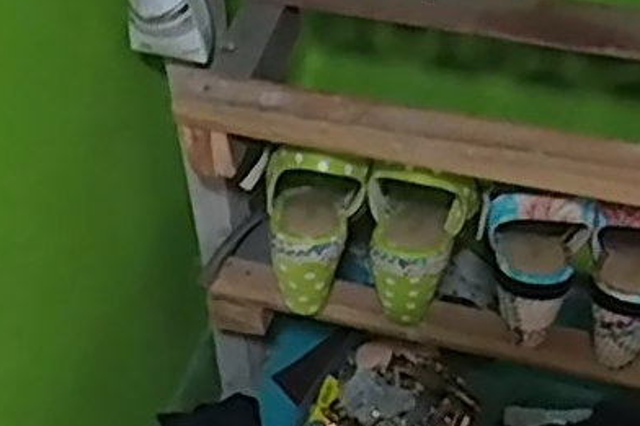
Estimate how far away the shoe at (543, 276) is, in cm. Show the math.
Edge pixels: (535, 191), (535, 345)
Real span across the view: about 11.9 cm
Apparent span = 345 - 191 = 154 px
Focal length: about 1010 px
Distance = focal length * real span / apparent span = 1010 * 11.9 / 154 = 78.0 cm
